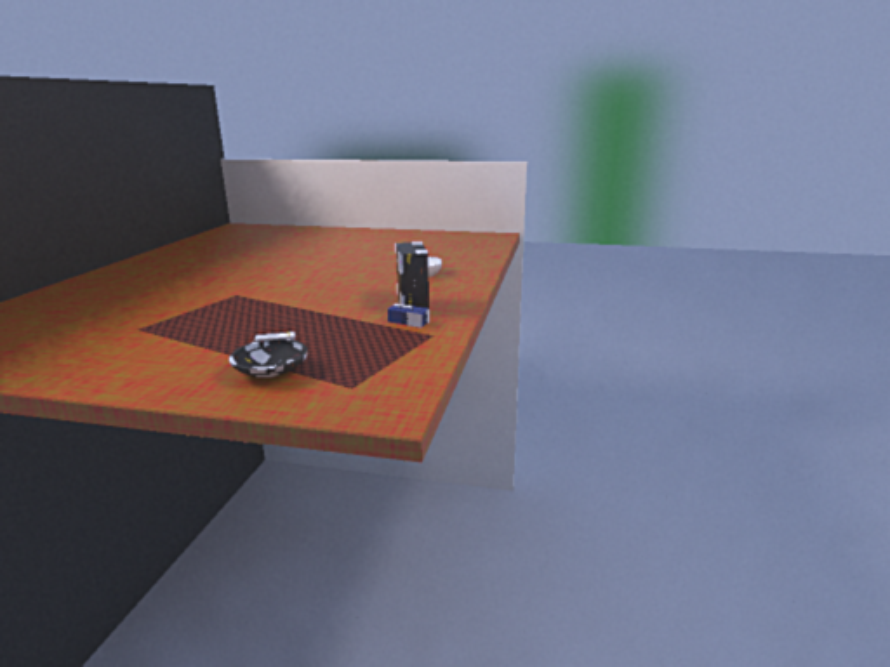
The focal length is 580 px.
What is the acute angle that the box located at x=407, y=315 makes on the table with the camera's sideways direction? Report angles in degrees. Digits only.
26
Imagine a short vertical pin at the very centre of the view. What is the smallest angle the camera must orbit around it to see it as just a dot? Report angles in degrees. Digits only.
68
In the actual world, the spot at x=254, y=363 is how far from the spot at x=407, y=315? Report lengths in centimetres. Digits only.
25
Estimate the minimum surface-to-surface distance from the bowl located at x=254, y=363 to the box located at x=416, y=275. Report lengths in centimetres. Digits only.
21
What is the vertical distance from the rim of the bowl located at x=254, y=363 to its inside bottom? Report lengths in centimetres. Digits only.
2
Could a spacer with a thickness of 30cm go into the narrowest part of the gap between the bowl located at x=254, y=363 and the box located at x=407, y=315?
no
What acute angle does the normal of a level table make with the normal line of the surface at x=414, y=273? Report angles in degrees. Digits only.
90
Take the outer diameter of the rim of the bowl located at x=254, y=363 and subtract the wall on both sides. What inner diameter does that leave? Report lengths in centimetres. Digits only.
9
